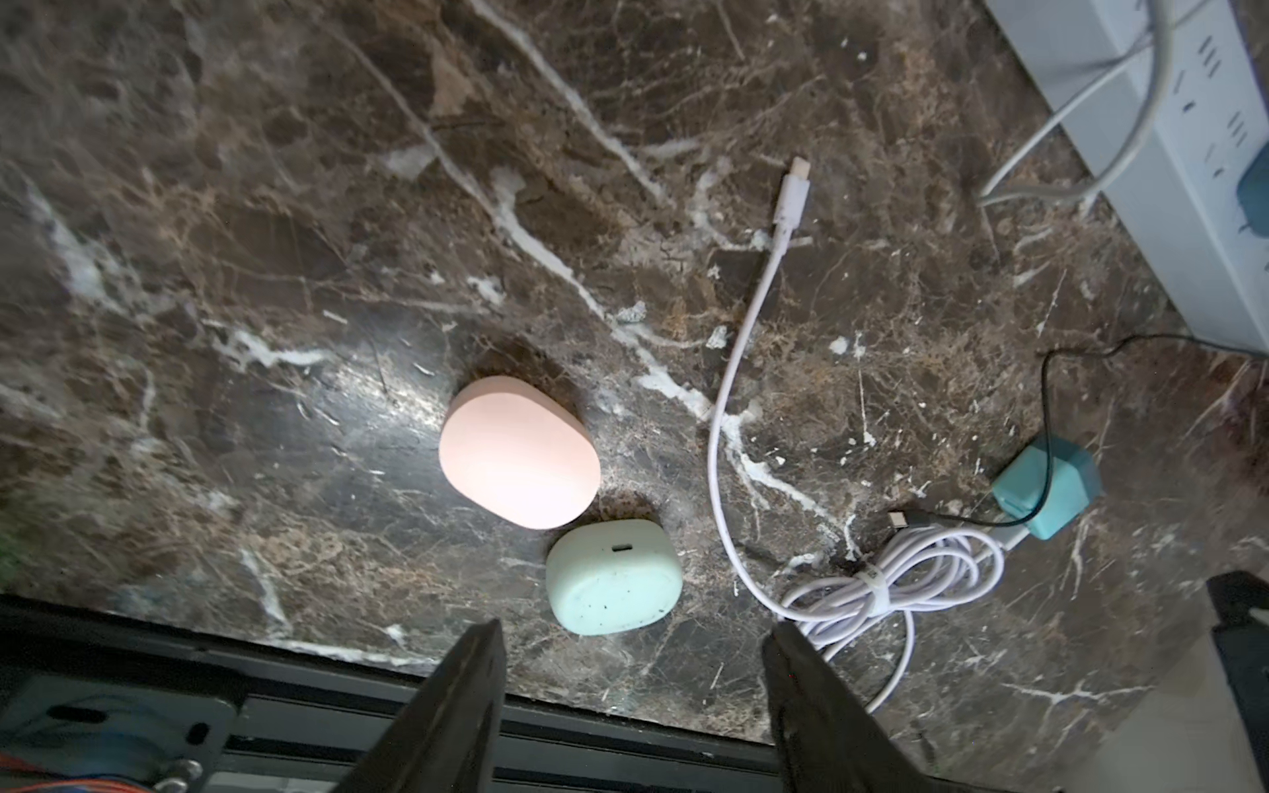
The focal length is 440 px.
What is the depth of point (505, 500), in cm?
15.6
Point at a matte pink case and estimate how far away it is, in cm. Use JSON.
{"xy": [519, 453], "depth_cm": 15.2}
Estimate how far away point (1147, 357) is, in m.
0.275
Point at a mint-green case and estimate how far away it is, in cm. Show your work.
Pixel: (613, 576)
Edges: (546, 593), (678, 560)
Size in pixels = √((678 − 546)² + (593 − 560)²) = 136 px
True size ≈ 5.6 cm
Distance = focal length × true size ÷ size in pixels = 440 × 5.6 ÷ 136 = 18.1 cm
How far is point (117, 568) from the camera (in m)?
0.151
